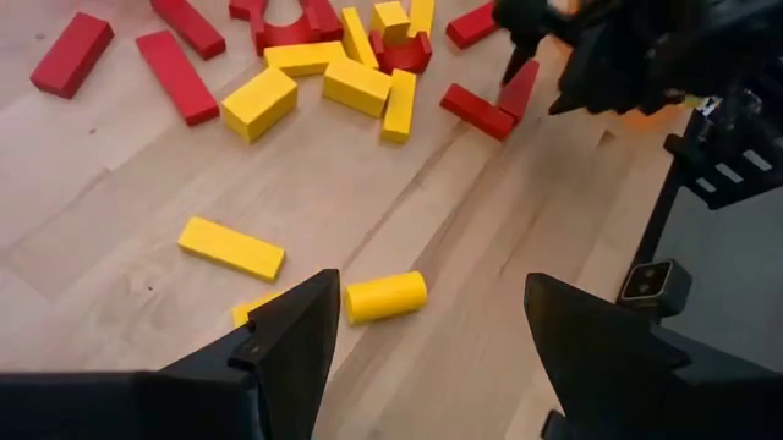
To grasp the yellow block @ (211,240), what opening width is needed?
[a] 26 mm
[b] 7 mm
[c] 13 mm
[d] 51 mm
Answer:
a
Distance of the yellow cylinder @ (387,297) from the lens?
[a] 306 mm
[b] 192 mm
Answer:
a
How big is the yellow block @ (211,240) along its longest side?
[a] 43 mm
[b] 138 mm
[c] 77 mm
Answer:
c
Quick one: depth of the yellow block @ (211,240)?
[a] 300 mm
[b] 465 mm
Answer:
a
